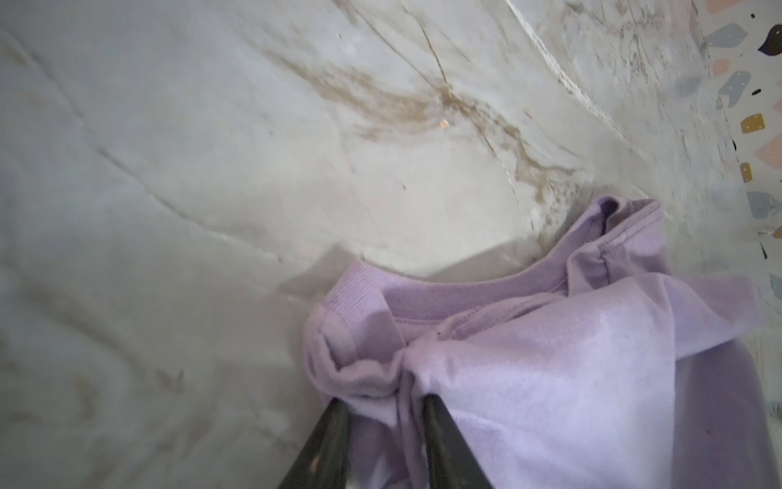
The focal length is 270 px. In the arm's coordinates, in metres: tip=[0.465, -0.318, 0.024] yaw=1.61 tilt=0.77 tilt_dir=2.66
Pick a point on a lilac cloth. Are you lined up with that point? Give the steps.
Lilac cloth: at (587, 369)
Going straight down, the gripper lands at: (384, 416)
Offset right in the image ≈ 0.081 m
Offset up in the image ≈ 0.011 m
Image right, in the arm's axes = (cos(yaw), sin(yaw)) = (cos(1.61), sin(1.61)) = (-0.039, 0.999)
Image up, in the arm's axes = (-sin(yaw), cos(yaw)) = (-0.999, -0.039)
Move = offset right * image right + offset up * image up = 0.081 * (-0.039, 0.999) + 0.011 * (-0.999, -0.039) = (-0.014, 0.080) m
Goal = tip + move = (0.465, -0.318) + (-0.014, 0.080) = (0.451, -0.238) m
Distance to move = sqrt((-0.014)^2 + 0.080^2) = 0.081 m
Lined up (within 0.02 m)? 0.081 >= 0.02, so no
